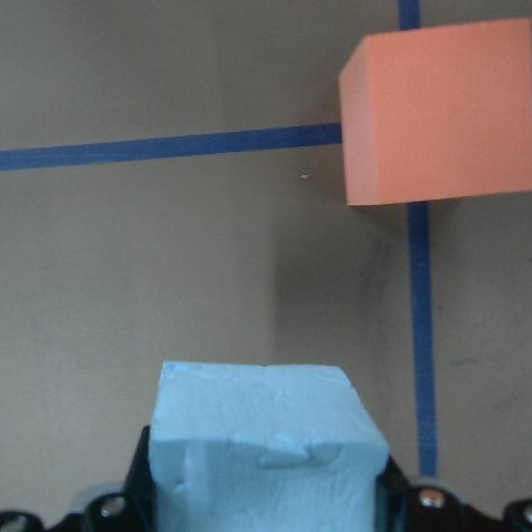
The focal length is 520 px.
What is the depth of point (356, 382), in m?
0.27
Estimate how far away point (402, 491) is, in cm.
12.1
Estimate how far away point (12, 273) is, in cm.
27.2
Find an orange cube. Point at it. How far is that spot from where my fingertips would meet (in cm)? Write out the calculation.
Where the fingertips would meet: pixel (255, 451), depth ≈ 16.0 cm
Orange cube: pixel (438, 100), depth ≈ 18.9 cm
Forward = object depth − fingertip depth = 18.9 − 16.0 = 2.9 cm
Right of the fingertips ≈ 6.9 cm
Down from the fingertips ≈ -11.9 cm
Straight-line distance = √(forward² + right² + down²) = √(2.9² + 6.9² + (-11.9)²) = 14.1 cm
